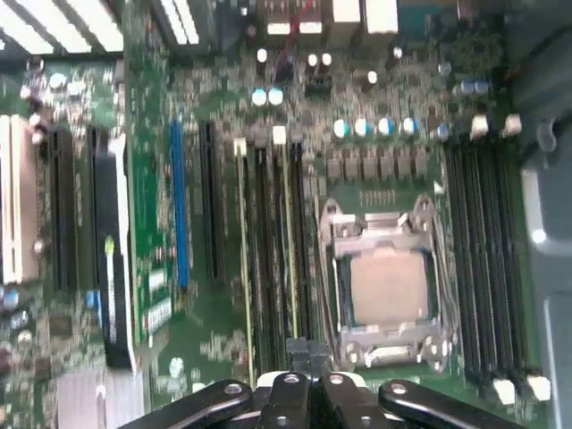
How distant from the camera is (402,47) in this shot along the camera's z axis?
21.6cm

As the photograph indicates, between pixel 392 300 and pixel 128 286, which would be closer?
pixel 128 286

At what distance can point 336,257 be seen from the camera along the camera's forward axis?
0.20 metres

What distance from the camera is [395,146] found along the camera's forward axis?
0.21 metres

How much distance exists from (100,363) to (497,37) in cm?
30.6

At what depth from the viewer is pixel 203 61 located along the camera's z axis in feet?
0.68

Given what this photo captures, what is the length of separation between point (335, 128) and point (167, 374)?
0.17 m

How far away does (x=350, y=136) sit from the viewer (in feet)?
0.69

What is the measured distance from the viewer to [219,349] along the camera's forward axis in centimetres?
19.8

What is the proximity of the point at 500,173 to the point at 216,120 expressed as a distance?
0.17m

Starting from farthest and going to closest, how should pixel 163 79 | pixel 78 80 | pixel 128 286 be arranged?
pixel 78 80 → pixel 163 79 → pixel 128 286

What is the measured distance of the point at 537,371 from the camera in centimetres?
19.8

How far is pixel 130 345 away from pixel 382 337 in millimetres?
133

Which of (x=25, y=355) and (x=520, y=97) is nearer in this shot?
(x=25, y=355)

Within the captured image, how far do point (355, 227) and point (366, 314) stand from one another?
49 millimetres

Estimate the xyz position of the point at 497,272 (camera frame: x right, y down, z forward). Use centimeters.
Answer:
(12.6, 3.1, 20.8)

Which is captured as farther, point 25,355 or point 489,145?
point 489,145

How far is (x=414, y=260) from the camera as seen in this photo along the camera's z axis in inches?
7.93

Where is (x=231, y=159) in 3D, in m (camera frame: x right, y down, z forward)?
(-0.030, -0.035, 0.204)

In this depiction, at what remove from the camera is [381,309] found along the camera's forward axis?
198mm

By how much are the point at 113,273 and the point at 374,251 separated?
0.439 ft

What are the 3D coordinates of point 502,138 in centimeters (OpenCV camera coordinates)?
(12.9, -4.8, 20.7)

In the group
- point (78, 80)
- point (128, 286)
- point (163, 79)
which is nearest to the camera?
point (128, 286)
